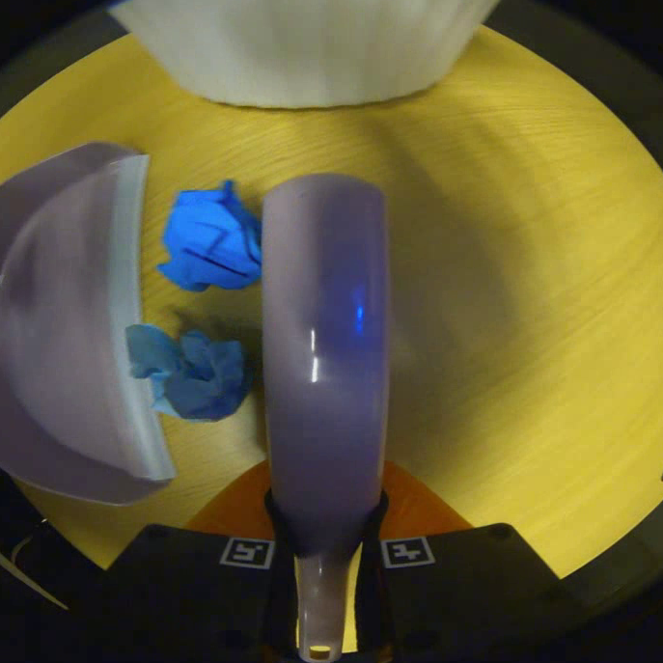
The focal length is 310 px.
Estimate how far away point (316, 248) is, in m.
0.079
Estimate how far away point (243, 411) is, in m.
0.146
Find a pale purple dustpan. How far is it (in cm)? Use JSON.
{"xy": [324, 211], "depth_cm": 7.8}
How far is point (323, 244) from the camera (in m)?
0.079
